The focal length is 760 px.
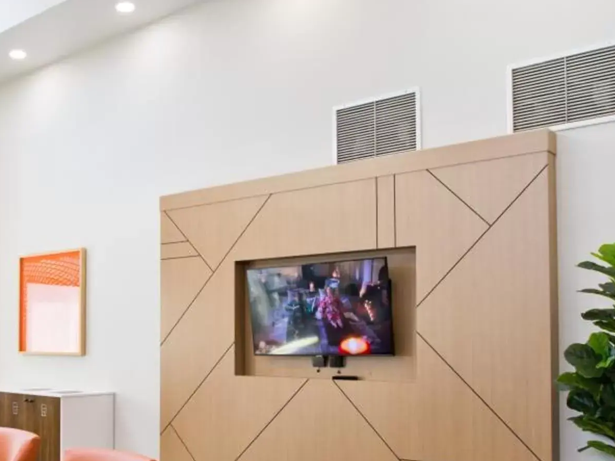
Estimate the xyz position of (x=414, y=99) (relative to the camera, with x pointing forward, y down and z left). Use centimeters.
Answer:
(555, -87, -68)

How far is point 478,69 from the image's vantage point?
536 cm

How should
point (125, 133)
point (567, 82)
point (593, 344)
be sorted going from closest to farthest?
point (593, 344)
point (567, 82)
point (125, 133)

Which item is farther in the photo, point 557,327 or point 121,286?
point 121,286

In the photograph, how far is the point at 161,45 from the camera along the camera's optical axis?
7.06m

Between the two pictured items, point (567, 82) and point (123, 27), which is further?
point (123, 27)

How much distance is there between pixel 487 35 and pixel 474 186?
1.04m

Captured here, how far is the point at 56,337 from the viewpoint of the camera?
24.2ft

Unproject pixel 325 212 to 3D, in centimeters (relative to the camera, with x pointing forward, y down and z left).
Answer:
(559, -11, -9)

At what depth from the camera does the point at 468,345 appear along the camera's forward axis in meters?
4.90

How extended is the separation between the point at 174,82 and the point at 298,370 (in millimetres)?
2886

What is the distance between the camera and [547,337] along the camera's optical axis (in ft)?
15.3

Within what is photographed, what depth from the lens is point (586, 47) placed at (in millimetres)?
5002

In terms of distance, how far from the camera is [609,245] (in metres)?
4.42

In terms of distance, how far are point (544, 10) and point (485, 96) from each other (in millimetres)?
580

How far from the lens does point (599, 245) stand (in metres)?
4.77

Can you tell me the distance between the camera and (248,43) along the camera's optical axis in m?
6.48

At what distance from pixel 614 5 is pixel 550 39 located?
0.36m

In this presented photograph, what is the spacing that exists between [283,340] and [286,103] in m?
1.87

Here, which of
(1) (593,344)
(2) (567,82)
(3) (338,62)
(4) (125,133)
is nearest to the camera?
(1) (593,344)

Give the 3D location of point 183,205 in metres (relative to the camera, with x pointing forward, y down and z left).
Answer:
(6.39, -0.21, 1.07)

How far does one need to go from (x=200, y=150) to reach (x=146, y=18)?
147 cm
